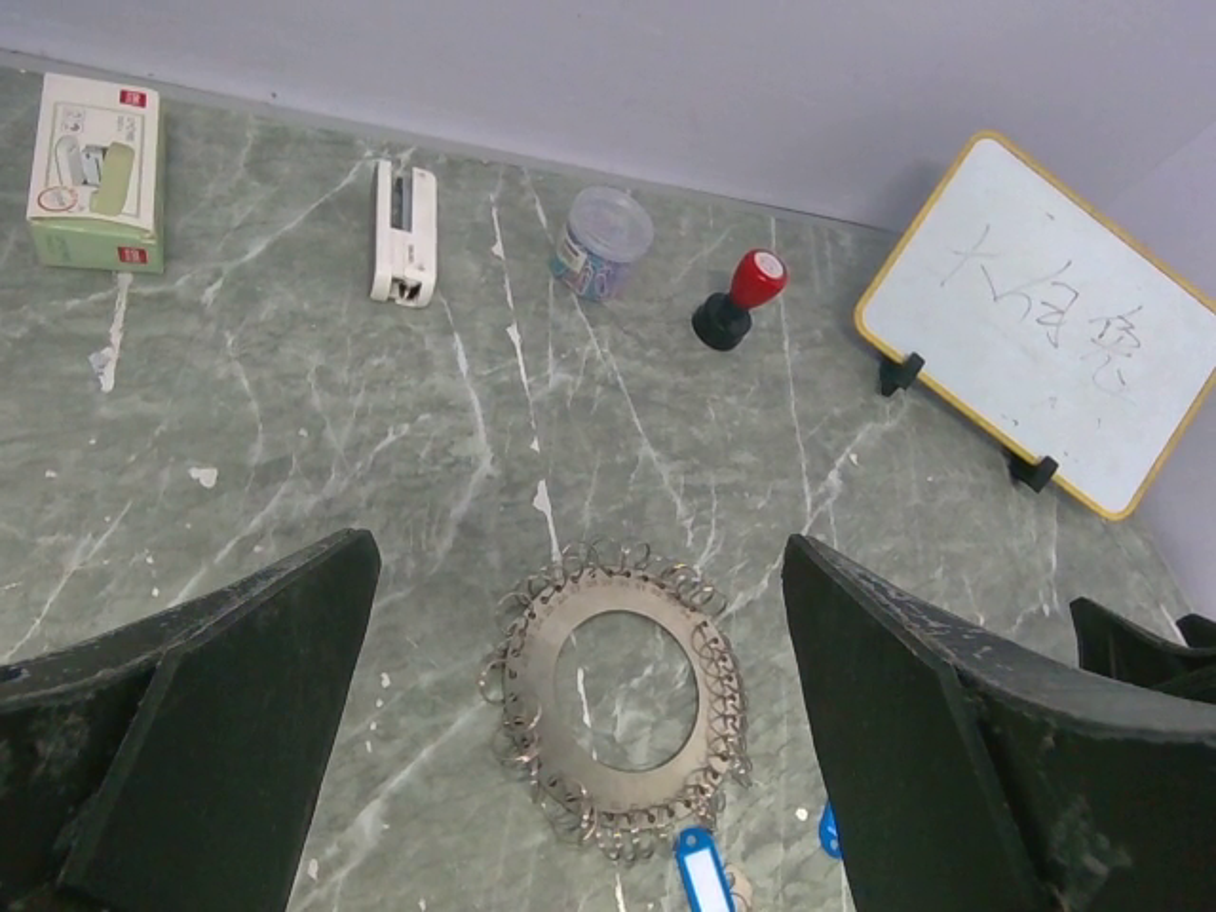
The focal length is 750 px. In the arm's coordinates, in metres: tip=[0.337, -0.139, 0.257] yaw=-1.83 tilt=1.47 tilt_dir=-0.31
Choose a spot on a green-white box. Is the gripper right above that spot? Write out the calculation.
Green-white box: at (95, 213)
Where the gripper would land: (388, 772)
Error right in the image ≈ -0.195 m
Error up in the image ≈ 0.238 m
Image right, in the arm's axes = (cos(yaw), sin(yaw)) = (cos(-1.83), sin(-1.83)) = (-0.256, -0.967)
Image up, in the arm's axes = (-sin(yaw), cos(yaw)) = (0.967, -0.256)
Move = error right · image right + error up · image up = -0.195 · (-0.256, -0.967) + 0.238 · (0.967, -0.256) = (0.280, 0.128) m
Target = tip + move = (0.337, -0.139) + (0.280, 0.128) = (0.617, -0.011) m
Length of the move = √(0.280² + 0.128²) = 0.308 m
Lined up (within 0.02 m)? 0.308 ≥ 0.02, so no
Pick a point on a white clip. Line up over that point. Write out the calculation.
White clip: at (403, 266)
Where the gripper would land: (388, 772)
Error right in the image ≈ -0.044 m (measured in the arm's xy plane; from this camera angle, the point appears right of the landing spot)
Error up in the image ≈ 0.276 m
Image right, in the arm's axes = (cos(yaw), sin(yaw)) = (cos(-1.83), sin(-1.83)) = (-0.256, -0.967)
Image up, in the arm's axes = (-sin(yaw), cos(yaw)) = (0.967, -0.256)
Move = error right · image right + error up · image up = -0.044 · (-0.256, -0.967) + 0.276 · (0.967, -0.256) = (0.278, -0.028) m
Target = tip + move = (0.337, -0.139) + (0.278, -0.028) = (0.615, -0.167) m
Length of the move = √(0.278² + (-0.028)²) = 0.279 m
Already lined up (within 0.02 m)? 0.279 ≥ 0.02, so no
